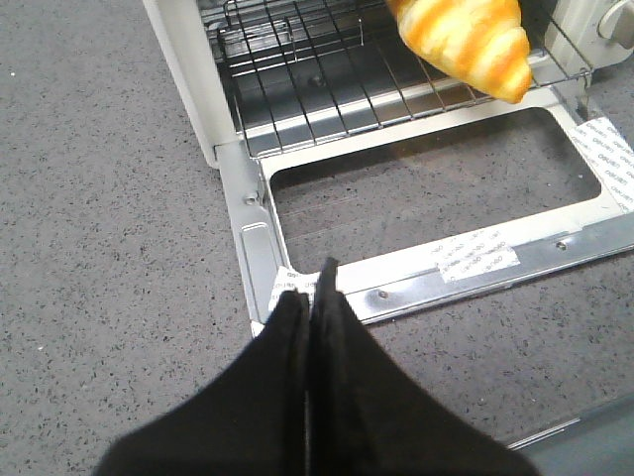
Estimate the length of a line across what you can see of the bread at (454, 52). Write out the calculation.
Actual span: about 7.5 cm
Endpoints: (412, 52), (529, 52)
Span in pixels = 529 - 412 = 117 px
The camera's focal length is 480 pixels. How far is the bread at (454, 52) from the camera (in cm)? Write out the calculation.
Depth = focal length * actual span / span in pixels = 480 * 7.5 / 117 = 30.8 cm
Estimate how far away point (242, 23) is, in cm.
44.2
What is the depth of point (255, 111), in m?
0.382
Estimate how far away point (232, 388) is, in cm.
7.4
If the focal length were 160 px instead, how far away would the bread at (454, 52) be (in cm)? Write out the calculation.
Depth = focal length * actual span / span in pixels = 160 * 7.5 / 117 = 10.3 cm
